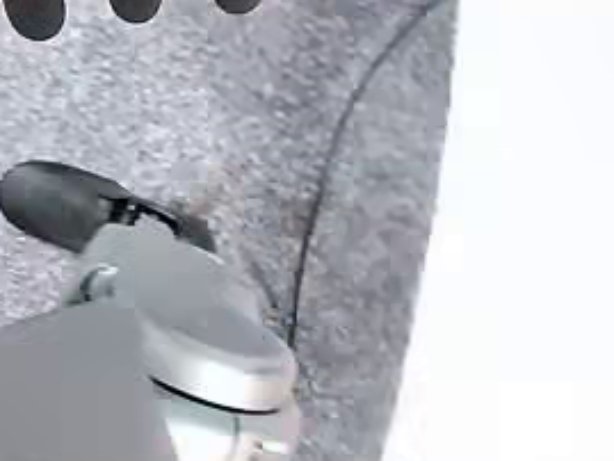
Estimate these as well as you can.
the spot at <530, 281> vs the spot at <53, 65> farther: spot at <530, 281>
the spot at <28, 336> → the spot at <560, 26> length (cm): 66.9
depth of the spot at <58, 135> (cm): 62.4
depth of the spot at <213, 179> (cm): 66.5
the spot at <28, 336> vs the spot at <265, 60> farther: spot at <265, 60>
